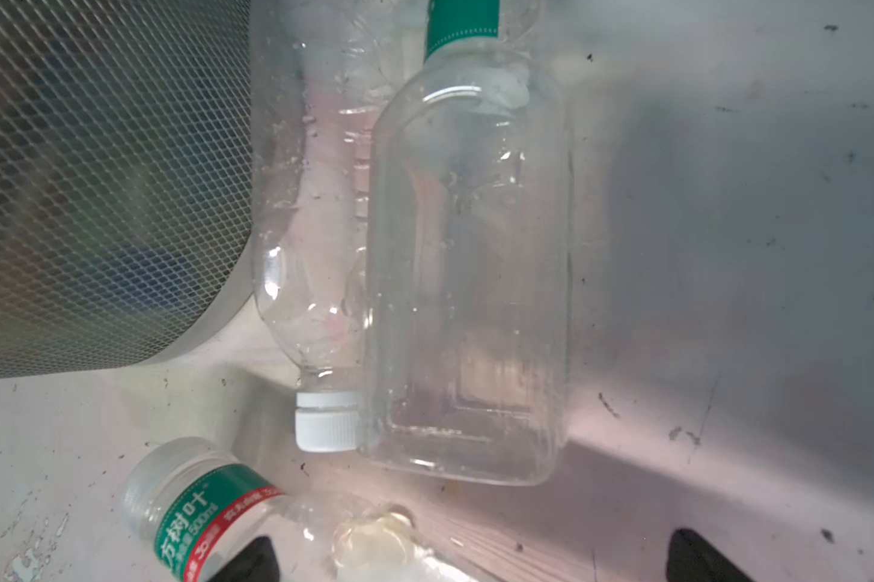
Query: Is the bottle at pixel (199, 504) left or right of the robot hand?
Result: Left, no doubt.
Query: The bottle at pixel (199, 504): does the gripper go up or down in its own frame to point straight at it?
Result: Move down.
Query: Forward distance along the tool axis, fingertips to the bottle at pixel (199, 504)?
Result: The bottle at pixel (199, 504): 0.045 m.
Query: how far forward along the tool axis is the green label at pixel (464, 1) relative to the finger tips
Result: 0.083 m or so.
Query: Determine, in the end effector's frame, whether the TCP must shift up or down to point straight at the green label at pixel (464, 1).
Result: The gripper should go up.
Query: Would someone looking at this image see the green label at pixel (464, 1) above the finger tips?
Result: Yes.
